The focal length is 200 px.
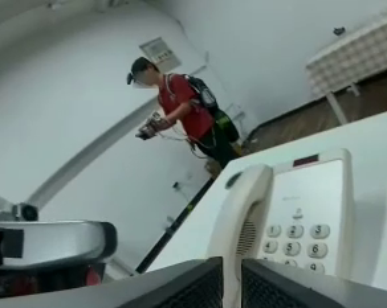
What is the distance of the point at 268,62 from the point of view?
92.54 inches

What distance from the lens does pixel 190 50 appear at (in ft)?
9.444

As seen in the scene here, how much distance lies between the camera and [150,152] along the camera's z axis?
238.3 cm

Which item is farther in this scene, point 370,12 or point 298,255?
point 370,12

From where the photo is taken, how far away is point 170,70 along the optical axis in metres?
2.659

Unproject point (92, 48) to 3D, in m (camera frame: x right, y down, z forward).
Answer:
(-1.253, -1.257, 2.211)

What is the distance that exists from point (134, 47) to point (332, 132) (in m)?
2.750

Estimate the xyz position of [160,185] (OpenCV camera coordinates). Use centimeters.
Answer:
(-38.6, 37.2, 236.5)

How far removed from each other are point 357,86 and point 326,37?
2.105 feet

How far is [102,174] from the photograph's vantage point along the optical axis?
210.1 cm

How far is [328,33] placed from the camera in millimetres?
1662

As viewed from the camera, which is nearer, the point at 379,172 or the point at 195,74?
the point at 379,172

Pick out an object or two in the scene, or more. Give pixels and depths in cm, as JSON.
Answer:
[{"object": "telephone", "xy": [293, 213], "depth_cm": 17.9}]

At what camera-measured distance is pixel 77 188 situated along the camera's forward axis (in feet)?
6.422

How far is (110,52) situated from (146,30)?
652 mm

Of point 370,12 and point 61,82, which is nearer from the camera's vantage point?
point 370,12

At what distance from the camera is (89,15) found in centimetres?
224.8

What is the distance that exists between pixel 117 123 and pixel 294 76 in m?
2.210
